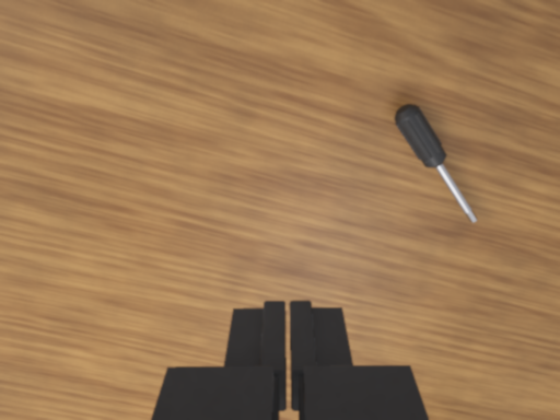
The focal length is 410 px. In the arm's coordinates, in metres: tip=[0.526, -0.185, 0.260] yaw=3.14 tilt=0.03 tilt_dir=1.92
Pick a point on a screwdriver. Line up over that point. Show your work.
Screwdriver: pixel (429, 149)
Going straight down, the gripper lands at: (282, 127)
Gap right in the picture ~ 0.092 m
Gap up in the picture ~ -0.011 m
Picture right, in the arm's axes = (cos(yaw), sin(yaw)) = (cos(3.14), sin(3.14)) = (-1.000, 0.002)
Picture up, in the arm's axes = (-sin(yaw), cos(yaw)) = (-0.002, -1.000)
Move = gap right * picture right + gap up * picture up = 0.092 * (-1.000, 0.002) + (-0.011) * (-0.002, -1.000) = (-0.092, 0.011) m
Target = tip + move = (0.526, -0.185) + (-0.092, 0.011) = (0.434, -0.174) m
Length of the move = sqrt((-0.092)**2 + 0.011**2) = 0.093 m
Lined up already (within 0.02 m)? 0.093 >= 0.02, so no
